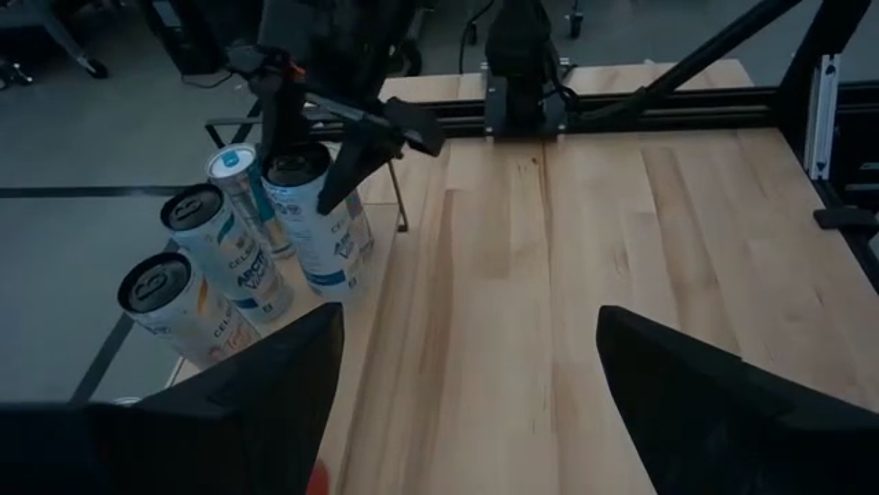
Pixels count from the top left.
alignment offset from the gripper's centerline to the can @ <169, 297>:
Left by 20.7 centimeters, down by 8.4 centimeters
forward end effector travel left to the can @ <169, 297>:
19.0 centimeters
